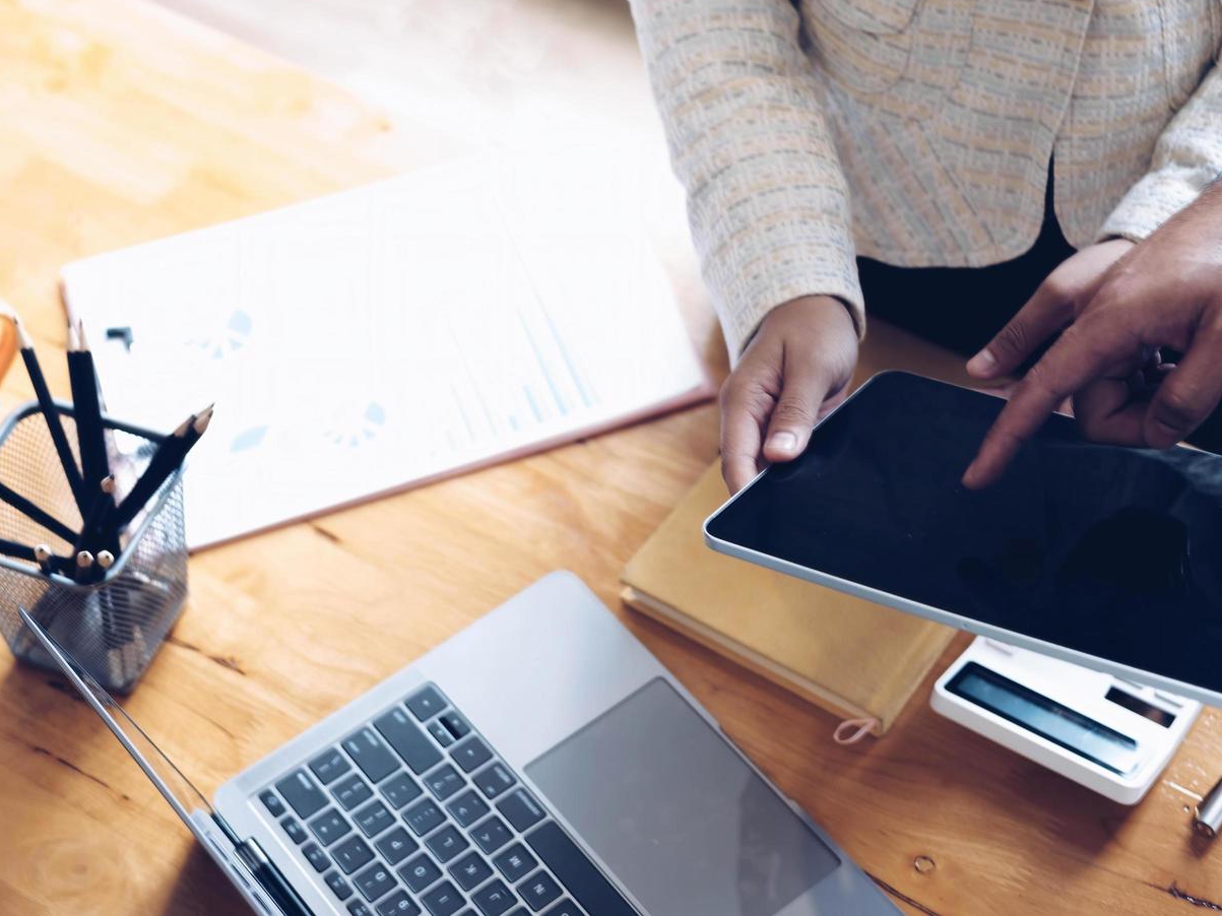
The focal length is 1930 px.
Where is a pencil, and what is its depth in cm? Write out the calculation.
Position in the image: (52, 418)
Edges: (16, 316), (84, 520)
Apparent size = √((84 − 16)² + (520 − 316)²) = 215 px
Actual size ≈ 8.6 cm
Distance = focal length × actual size ÷ apparent size = 1930 × 8.6 ÷ 215 = 77.2 cm
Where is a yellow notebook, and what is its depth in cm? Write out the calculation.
Position in the image: (781, 617)
Edges: (641, 549), (914, 690)
Apparent size = √((914 − 641)² + (690 − 549)²) = 307 px
Actual size ≈ 13.0 cm
Distance = focal length × actual size ÷ apparent size = 1930 × 13.0 ÷ 307 = 81.7 cm
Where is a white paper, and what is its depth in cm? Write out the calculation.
Position in the image: (390, 331)
Edges: (104, 382), (666, 284)
Apparent size = √((666 − 104)² + (382 − 284)²) = 570 px
Actual size ≈ 28.0 cm
Distance = focal length × actual size ÷ apparent size = 1930 × 28.0 ÷ 570 = 94.8 cm
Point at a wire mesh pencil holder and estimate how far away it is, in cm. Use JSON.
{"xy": [67, 607], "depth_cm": 78.1}
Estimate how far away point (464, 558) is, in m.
0.859
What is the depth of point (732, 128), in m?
0.884
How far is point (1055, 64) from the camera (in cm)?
88.4
